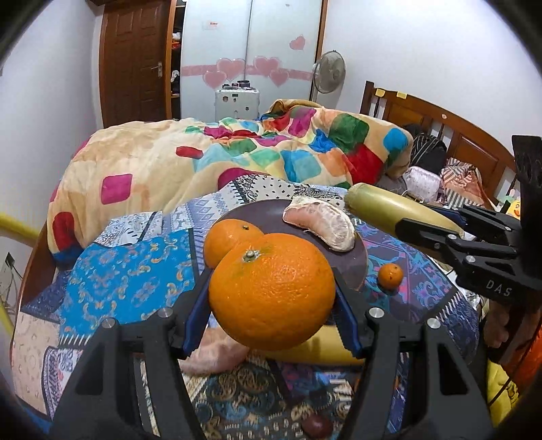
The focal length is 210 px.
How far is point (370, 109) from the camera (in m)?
1.413
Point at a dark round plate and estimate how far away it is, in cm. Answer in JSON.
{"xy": [352, 267], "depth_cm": 22.7}
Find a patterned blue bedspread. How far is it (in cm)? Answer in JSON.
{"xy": [128, 270], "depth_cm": 20.7}
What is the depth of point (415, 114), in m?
1.031
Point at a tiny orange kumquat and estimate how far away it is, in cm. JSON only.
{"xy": [391, 276], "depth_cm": 20.6}
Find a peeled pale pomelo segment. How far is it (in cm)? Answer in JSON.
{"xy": [322, 223], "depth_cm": 27.0}
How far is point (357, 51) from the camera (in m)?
1.284
